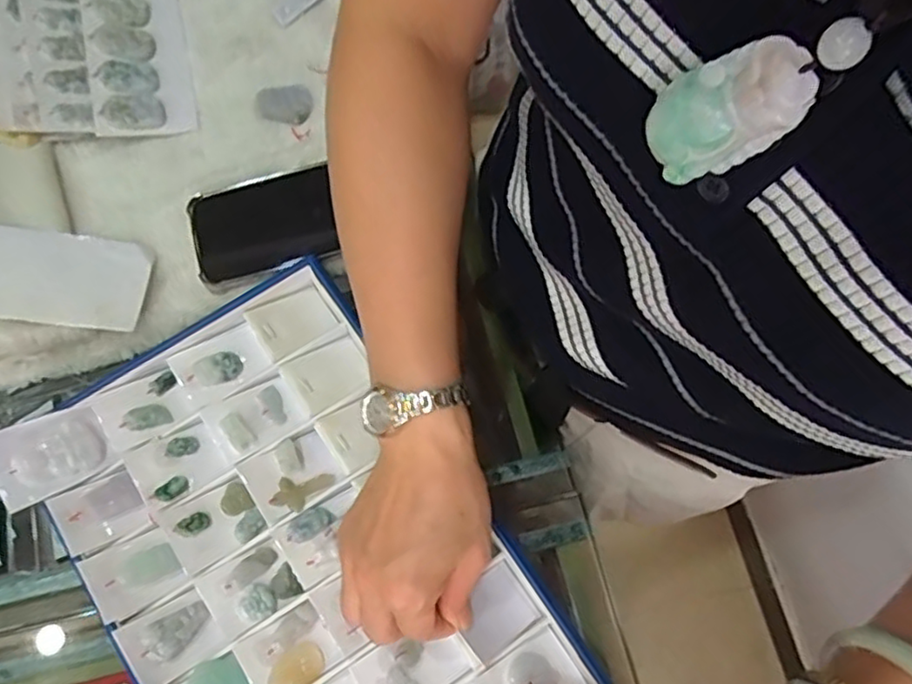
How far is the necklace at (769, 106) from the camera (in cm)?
18.3
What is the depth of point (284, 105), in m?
0.527
